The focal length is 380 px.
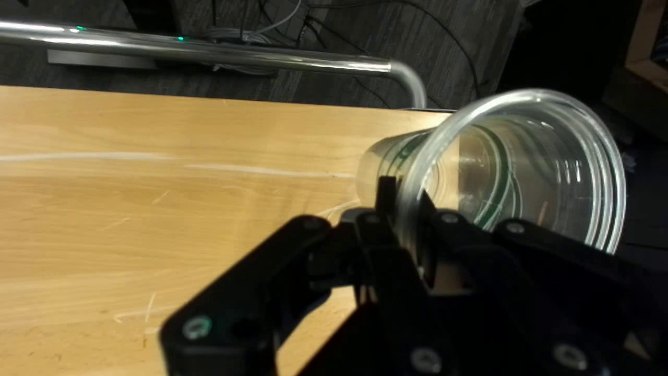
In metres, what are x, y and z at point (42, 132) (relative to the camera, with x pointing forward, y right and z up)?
(0.326, -0.248, 0.048)

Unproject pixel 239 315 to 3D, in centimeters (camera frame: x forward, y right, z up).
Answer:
(8.3, -2.1, -2.7)

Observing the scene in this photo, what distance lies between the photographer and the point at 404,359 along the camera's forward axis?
67 millimetres

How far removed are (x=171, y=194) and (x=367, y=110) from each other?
21.1 cm

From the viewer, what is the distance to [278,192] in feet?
1.237

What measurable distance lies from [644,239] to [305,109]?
4.499 feet

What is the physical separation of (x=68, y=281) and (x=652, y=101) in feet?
4.543

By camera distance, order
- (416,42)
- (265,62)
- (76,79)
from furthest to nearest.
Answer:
(416,42) → (76,79) → (265,62)

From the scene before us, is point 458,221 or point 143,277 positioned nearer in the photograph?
point 458,221

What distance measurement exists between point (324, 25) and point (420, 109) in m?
0.938

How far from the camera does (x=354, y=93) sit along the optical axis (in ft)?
4.076

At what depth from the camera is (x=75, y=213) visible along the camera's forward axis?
0.331 meters

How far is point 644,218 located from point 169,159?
1491 mm

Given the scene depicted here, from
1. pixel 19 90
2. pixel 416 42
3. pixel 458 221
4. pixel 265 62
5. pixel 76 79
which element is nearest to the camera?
pixel 458 221

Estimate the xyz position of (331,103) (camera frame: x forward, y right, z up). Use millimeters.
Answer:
(1219, -11, 275)

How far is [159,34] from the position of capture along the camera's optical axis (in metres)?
0.383

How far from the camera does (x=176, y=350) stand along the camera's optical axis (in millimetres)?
75

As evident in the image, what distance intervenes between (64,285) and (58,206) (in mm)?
68

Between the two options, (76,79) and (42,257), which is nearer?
(42,257)

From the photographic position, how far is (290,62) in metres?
0.422

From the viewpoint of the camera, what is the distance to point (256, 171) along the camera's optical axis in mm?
372

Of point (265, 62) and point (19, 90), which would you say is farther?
point (265, 62)

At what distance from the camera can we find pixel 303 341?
392 mm
